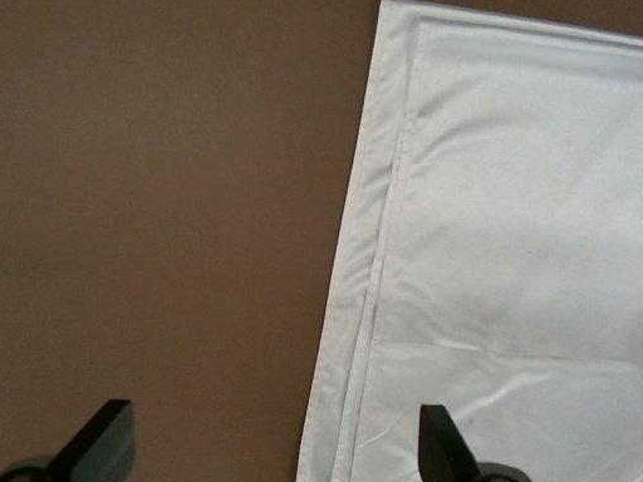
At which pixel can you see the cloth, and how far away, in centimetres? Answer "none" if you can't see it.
(530, 225), 55.2 centimetres
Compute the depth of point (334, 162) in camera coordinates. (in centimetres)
Approximately 53.8 centimetres.
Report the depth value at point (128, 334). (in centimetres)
It's roughly 55.9 centimetres from the lens.
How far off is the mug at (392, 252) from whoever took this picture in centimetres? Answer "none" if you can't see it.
none
